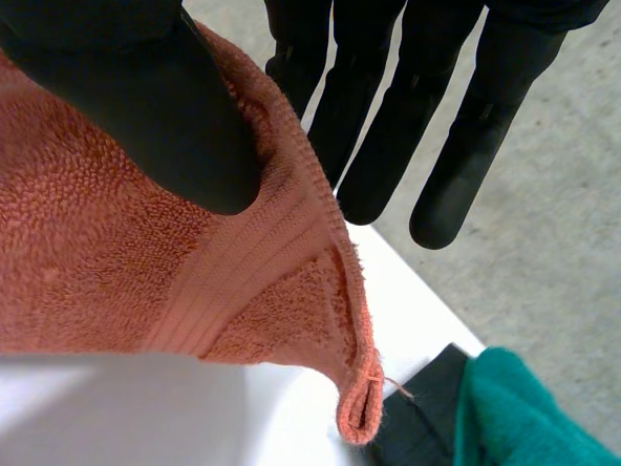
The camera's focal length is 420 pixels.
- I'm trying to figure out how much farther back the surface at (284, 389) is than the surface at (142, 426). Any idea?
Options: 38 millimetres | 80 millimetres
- 80 millimetres
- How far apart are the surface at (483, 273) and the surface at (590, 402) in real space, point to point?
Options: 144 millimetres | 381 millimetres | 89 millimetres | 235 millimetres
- 235 millimetres
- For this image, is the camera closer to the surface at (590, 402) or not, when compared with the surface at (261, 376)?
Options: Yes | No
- No
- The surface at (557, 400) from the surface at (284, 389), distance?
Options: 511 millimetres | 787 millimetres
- 511 millimetres
